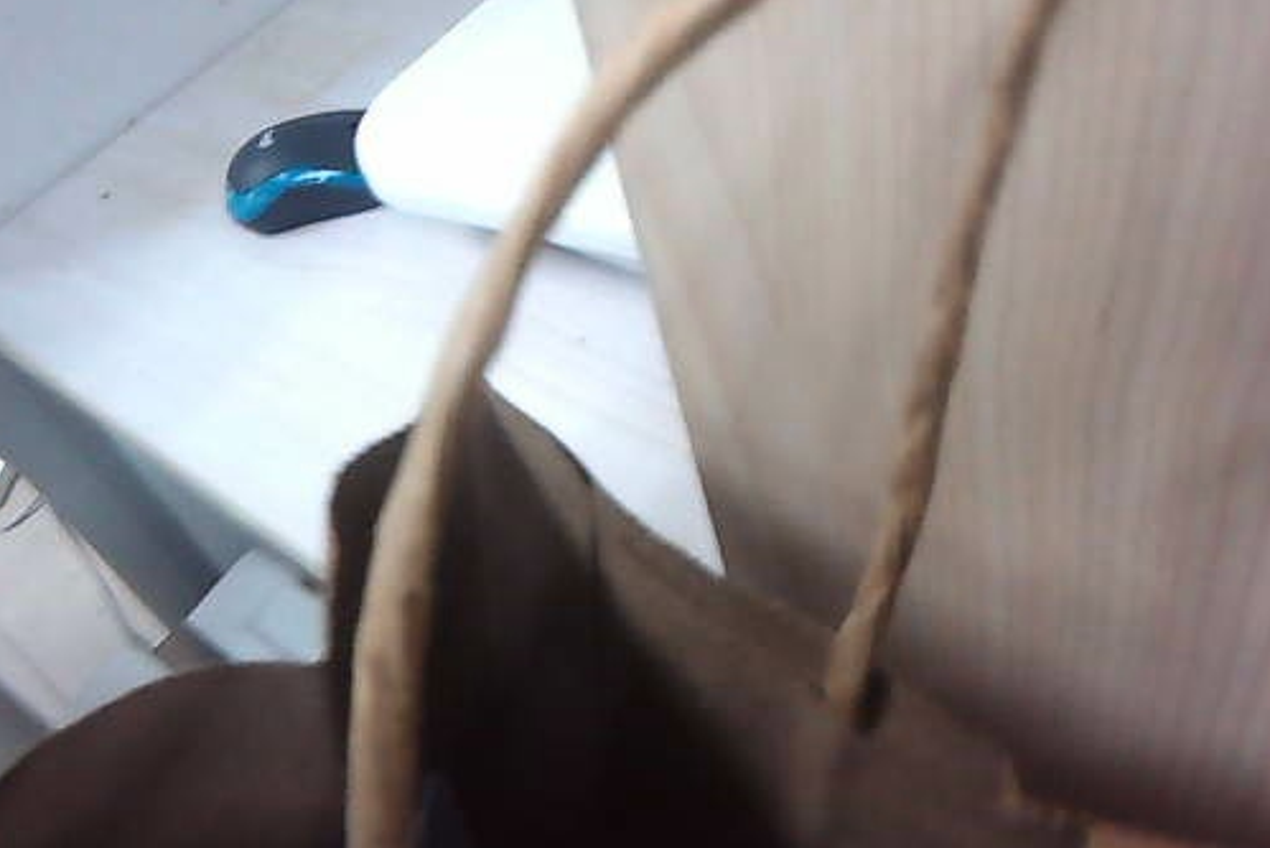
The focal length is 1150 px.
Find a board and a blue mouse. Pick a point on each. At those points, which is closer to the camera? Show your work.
Board: pixel (1067, 240), depth ~ 10.6 cm
Blue mouse: pixel (301, 176), depth ~ 53.5 cm
Compare the depths: 10.6 < 53.5
Closer: board
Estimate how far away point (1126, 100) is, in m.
0.093
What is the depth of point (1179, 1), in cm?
8.4
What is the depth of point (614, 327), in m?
0.447
